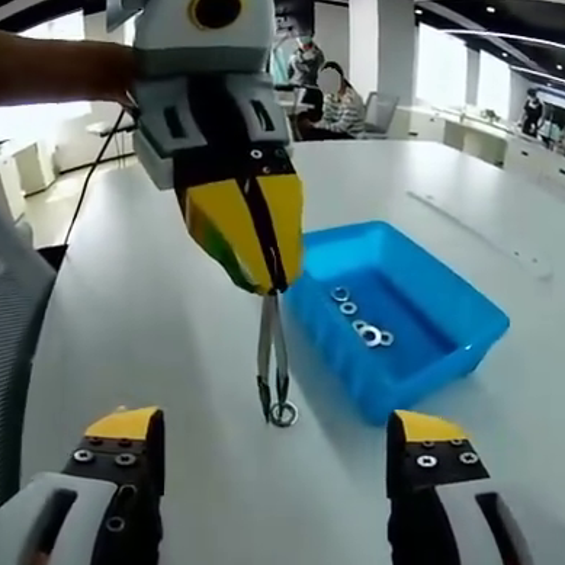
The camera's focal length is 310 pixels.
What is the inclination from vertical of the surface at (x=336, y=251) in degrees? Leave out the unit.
6
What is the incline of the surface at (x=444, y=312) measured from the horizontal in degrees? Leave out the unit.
80
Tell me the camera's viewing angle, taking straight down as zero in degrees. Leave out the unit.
53
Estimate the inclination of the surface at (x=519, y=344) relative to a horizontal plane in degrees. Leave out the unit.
0
